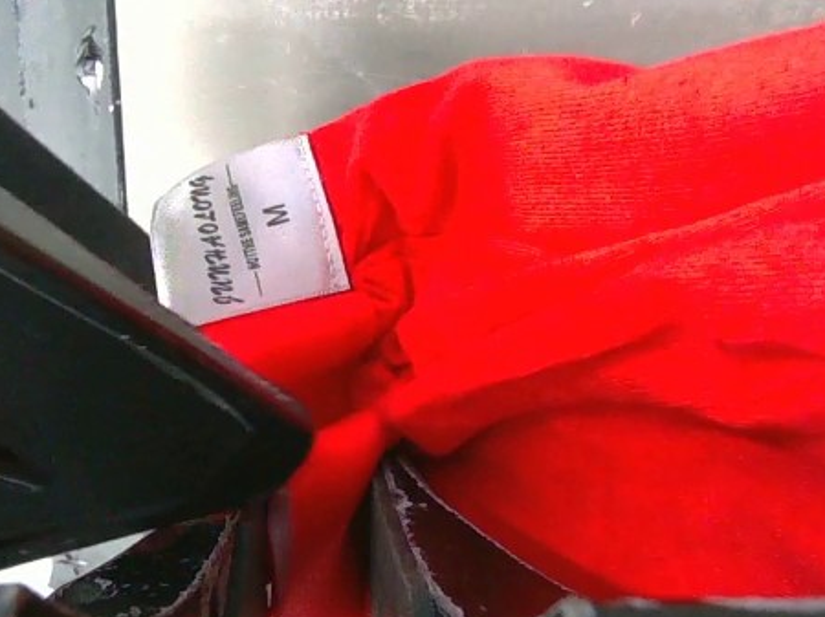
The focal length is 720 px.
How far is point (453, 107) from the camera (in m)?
0.108
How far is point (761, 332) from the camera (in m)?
0.083
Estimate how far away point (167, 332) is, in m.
0.080
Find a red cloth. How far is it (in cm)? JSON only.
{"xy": [631, 312], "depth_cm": 9.3}
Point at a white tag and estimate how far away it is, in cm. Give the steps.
Pixel: (244, 231)
Opposite edges: (152, 255), (328, 211)
Size in the image = sqrt((328 - 152)^2 + (255 - 211)^2) = 181 px
Physical size ≈ 3.5 cm
Distance = focal length * physical size / size in the image = 720 * 3.5 / 181 = 13.9 cm
